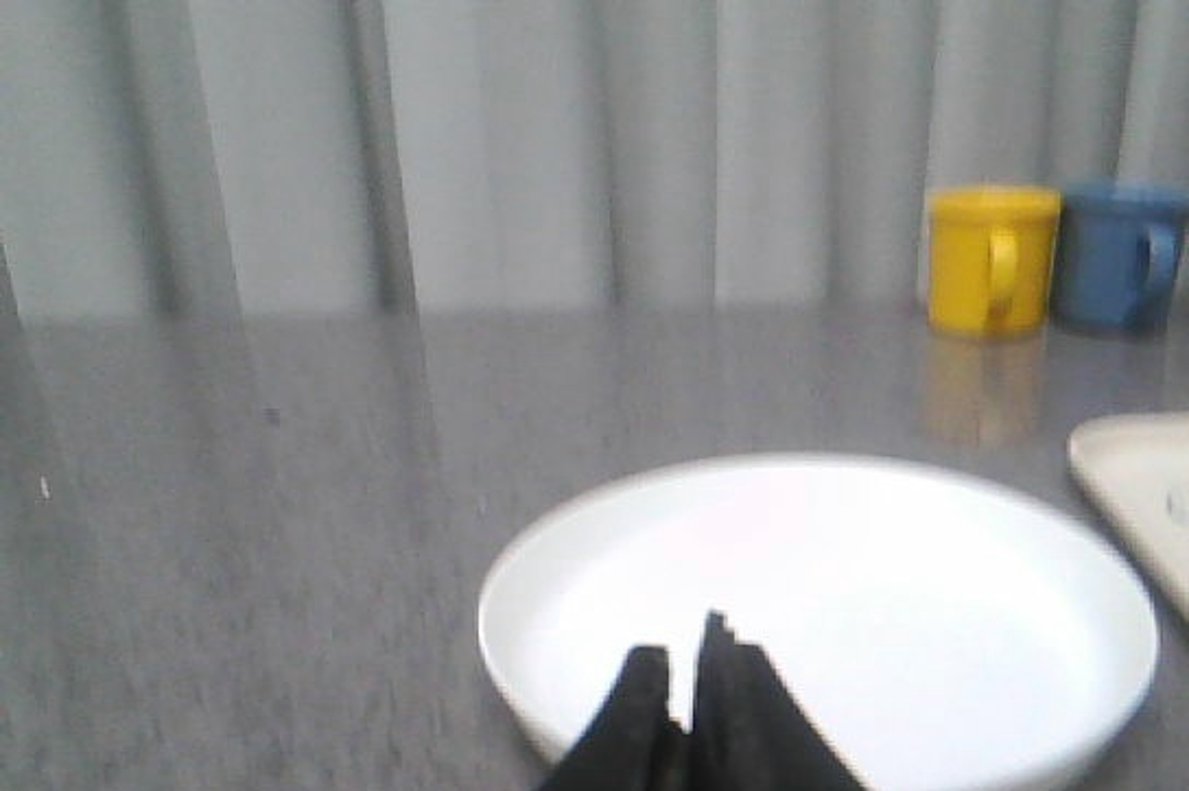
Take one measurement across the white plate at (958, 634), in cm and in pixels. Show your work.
Physical size ≈ 18.0 cm
Edges: (497, 560), (1141, 697)
Size in the image = √((1141 − 497)² + (697 − 560)²) = 658 px
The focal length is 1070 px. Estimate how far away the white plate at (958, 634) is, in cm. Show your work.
Depth = focal length × physical size / size in the image = 1070 × 18.0 / 658 = 29.3 cm
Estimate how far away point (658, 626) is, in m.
0.330
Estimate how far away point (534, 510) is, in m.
0.420
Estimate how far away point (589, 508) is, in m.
0.365
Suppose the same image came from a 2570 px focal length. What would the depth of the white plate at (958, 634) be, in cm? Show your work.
Depth = focal length × physical size / size in the image = 2570 × 18.0 / 658 = 70.3 cm
